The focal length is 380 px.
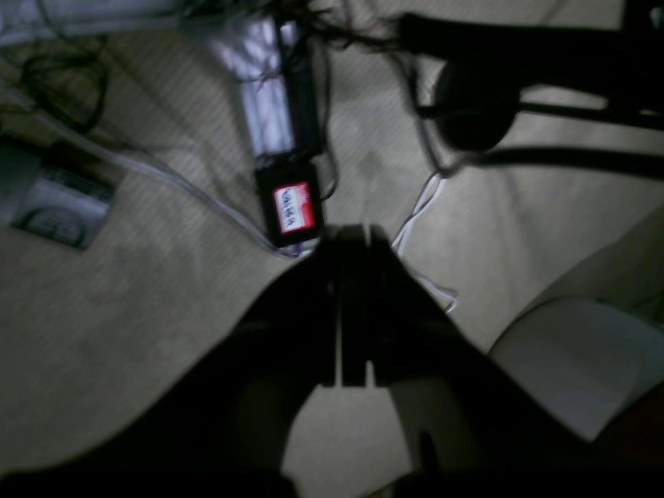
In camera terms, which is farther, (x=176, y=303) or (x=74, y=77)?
(x=176, y=303)

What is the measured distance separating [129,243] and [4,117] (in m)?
0.071

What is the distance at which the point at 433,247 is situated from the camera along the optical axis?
28.0 cm

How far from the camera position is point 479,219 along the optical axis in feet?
0.931

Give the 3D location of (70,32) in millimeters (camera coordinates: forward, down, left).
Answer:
(153, -86, 103)

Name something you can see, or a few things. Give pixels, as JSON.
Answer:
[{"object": "red-white label", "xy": [294, 207]}]

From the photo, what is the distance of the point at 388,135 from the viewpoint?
0.746ft

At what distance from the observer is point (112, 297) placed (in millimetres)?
206

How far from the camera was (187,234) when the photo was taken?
205 mm

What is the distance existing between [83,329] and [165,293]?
0.151 ft

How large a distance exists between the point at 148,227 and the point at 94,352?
0.083 metres

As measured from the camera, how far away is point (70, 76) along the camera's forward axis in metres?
0.159

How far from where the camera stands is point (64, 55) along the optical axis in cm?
15.6

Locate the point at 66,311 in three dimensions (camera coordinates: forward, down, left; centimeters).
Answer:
(20.1, 3.3, 13.9)

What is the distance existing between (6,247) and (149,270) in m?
0.060

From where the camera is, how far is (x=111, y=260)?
0.198 metres
